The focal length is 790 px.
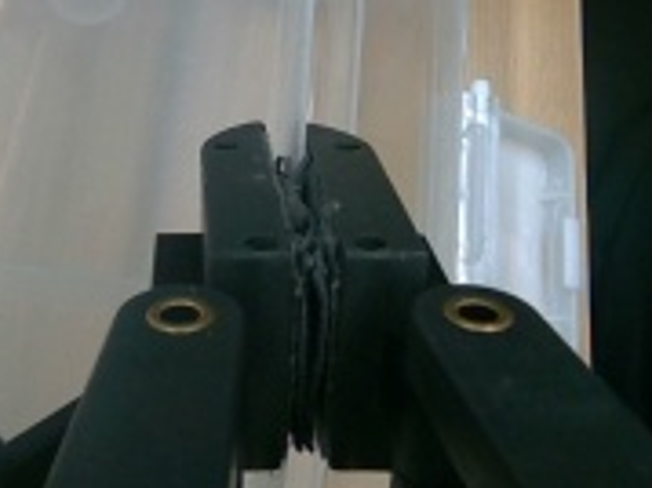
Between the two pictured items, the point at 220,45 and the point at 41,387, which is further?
the point at 220,45

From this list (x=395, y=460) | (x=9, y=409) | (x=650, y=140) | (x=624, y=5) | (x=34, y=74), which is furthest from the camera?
(x=624, y=5)

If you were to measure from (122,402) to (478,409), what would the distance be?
2.9 cm

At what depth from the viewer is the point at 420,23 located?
207 mm

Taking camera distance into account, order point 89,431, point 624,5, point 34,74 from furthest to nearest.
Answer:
point 624,5
point 34,74
point 89,431

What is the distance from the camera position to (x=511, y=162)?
0.226 metres

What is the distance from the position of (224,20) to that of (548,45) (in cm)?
15.3

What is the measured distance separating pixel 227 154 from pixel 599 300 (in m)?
0.273

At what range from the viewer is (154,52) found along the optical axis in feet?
0.737

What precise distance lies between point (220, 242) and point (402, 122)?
4.92 inches

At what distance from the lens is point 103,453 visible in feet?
0.197

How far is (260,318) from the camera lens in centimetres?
8.6

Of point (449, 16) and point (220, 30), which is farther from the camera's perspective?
point (220, 30)

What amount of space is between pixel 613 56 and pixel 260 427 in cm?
36.7

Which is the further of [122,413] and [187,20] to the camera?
[187,20]

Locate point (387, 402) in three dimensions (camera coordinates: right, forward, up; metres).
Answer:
(0.006, 0.089, -0.017)

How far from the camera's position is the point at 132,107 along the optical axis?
22.0cm

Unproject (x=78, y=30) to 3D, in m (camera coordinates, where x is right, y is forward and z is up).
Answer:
(-0.073, 0.224, 0.063)

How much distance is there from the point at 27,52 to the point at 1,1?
0.019 metres

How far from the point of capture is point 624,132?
386mm

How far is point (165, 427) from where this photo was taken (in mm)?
63

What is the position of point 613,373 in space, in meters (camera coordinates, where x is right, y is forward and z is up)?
(0.116, 0.345, -0.053)

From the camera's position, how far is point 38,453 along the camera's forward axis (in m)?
0.065
